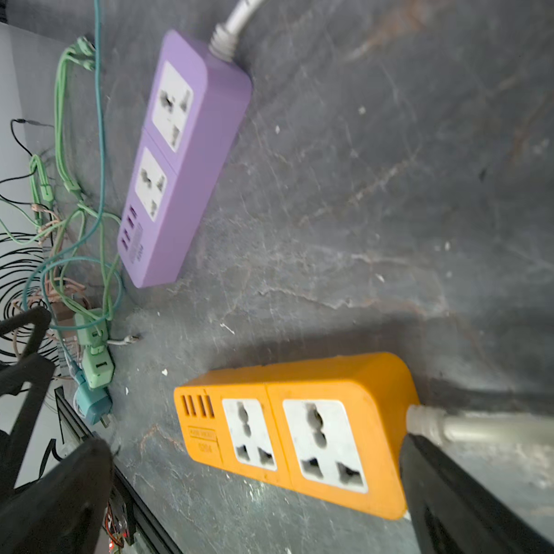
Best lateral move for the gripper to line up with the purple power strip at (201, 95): left.
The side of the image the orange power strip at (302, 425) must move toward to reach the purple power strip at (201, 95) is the left.
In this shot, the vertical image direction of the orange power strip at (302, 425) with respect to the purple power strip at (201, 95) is down.
